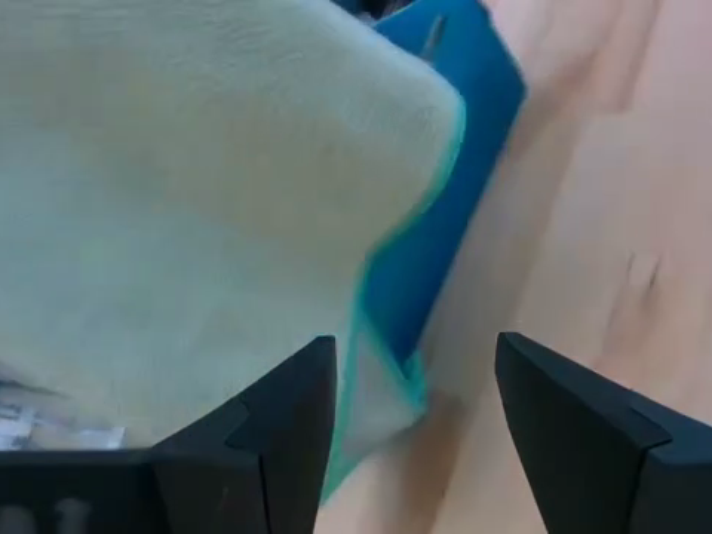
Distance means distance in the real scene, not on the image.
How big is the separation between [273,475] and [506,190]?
0.223 meters

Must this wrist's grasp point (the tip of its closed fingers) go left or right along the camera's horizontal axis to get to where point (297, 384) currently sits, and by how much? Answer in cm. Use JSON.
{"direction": "left", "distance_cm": 2.3}

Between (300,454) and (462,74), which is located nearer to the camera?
(300,454)

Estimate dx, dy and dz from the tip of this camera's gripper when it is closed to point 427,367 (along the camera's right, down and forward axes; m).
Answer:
(0.023, 0.031, 0.133)

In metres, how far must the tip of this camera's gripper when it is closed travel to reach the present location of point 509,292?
0.128

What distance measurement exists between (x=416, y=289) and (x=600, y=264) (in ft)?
0.291

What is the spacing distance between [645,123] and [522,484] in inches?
6.29

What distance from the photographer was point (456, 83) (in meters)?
0.240

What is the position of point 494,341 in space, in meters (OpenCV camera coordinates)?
(0.063, 0.034, 0.217)

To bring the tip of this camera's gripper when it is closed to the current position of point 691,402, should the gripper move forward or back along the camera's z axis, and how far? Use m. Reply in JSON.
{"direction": "forward", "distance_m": 0.038}

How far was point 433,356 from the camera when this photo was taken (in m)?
0.243

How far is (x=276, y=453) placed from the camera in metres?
0.063

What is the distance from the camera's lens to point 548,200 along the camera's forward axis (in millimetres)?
228

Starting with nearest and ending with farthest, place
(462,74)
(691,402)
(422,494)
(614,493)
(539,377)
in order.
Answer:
(614,493) → (539,377) → (691,402) → (422,494) → (462,74)

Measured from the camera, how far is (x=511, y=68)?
26.2 centimetres

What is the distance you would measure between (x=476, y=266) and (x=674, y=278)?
0.309ft

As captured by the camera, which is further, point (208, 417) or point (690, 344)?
point (690, 344)

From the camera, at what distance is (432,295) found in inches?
10.04

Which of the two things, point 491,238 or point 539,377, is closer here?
point 539,377

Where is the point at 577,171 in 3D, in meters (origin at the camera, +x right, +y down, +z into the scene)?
(0.104, -0.045, 0.222)

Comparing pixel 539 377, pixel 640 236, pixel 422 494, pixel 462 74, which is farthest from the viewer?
pixel 462 74

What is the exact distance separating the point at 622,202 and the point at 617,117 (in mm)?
47

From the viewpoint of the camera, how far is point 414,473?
0.720ft

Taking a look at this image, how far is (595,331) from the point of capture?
18.2cm

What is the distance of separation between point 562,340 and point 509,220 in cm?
7.4

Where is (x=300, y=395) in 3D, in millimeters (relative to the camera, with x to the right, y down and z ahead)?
(-9, 20, 75)

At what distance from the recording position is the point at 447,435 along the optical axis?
21.5 cm
